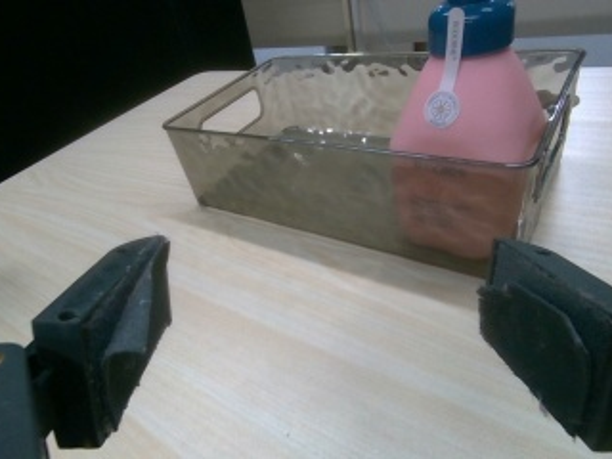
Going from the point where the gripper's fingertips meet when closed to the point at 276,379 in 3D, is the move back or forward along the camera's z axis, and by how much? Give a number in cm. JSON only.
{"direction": "forward", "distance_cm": 10.2}

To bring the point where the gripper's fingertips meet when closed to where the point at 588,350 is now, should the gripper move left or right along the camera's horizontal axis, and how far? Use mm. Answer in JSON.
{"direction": "right", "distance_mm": 43}

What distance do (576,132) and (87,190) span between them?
0.46 metres

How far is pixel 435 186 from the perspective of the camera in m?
0.22

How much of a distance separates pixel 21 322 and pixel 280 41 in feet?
6.04

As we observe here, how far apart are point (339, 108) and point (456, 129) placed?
0.713 feet

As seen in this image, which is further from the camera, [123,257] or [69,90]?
[69,90]

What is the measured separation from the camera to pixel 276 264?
28.4 centimetres

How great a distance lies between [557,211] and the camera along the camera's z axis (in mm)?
274

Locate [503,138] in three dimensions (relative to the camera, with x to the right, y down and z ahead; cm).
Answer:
(9.2, -4.2, 19.8)

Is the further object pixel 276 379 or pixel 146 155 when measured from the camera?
pixel 146 155

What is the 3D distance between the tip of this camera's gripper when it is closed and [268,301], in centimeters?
15.3

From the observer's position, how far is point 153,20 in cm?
131.0

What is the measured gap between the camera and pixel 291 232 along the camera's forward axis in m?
0.31

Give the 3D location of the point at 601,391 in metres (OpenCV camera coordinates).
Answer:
(0.048, 0.026, 0.069)

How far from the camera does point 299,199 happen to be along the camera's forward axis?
281 mm

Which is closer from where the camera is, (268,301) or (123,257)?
(123,257)

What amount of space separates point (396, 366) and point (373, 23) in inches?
66.22

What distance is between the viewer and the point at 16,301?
30.8 centimetres

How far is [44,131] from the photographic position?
1.01m

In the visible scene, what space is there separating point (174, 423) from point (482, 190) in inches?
7.54

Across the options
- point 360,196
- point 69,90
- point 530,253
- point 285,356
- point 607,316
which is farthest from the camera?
point 69,90

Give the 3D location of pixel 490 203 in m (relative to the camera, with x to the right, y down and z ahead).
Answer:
(0.090, -0.013, 0.206)

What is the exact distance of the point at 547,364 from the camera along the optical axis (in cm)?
7.8

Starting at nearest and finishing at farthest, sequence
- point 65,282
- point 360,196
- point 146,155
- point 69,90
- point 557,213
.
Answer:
point 360,196, point 557,213, point 65,282, point 146,155, point 69,90

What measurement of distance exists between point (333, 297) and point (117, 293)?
189 millimetres

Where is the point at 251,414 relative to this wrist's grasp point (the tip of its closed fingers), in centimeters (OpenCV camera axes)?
(-3.0, 8.2, 9.0)
